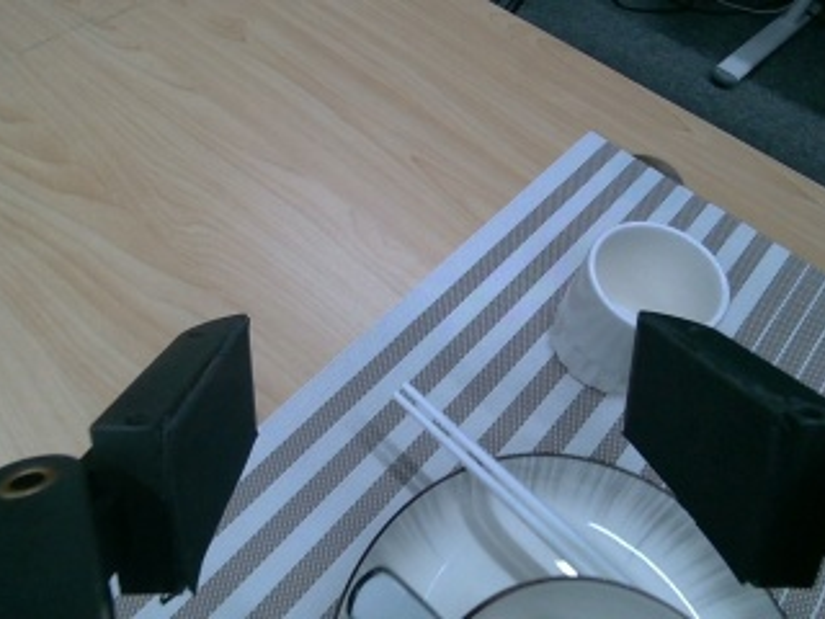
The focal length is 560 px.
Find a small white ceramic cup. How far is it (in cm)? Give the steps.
Pixel: (650, 269)
Opposite edges: (558, 352), (702, 248)
Size in pixels = sqrt((702 - 558)**2 + (352 - 248)**2) = 178 px
Real size ~ 8.3 cm
Depth = focal length * real size / size in pixels = 560 * 8.3 / 178 = 26.1 cm
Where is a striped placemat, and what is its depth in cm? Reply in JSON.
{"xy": [344, 460], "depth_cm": 26.9}
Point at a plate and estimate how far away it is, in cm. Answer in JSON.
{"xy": [457, 548], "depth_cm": 24.3}
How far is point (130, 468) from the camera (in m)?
0.065
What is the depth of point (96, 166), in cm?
35.5
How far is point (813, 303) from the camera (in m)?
0.330
